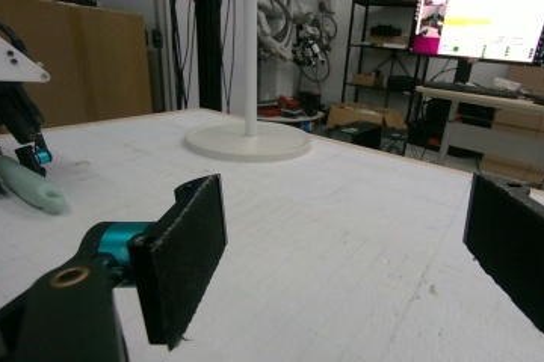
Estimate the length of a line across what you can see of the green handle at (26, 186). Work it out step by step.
Physical size ≈ 2.6 cm
Edges: (20, 197), (35, 173)
Apparent size = √((35 − 20)² + (197 − 173)²) = 28 px
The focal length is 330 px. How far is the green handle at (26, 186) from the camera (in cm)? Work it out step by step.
Distance from the camera = focal length × physical size ÷ apparent size = 330 × 2.6 ÷ 28 = 30.6 cm
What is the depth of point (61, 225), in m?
0.288
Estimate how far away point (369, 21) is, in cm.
329.5
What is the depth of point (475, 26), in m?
1.620
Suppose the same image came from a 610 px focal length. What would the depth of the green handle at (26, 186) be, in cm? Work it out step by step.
Distance from the camera = focal length × physical size ÷ apparent size = 610 × 2.6 ÷ 28 = 56.6 cm
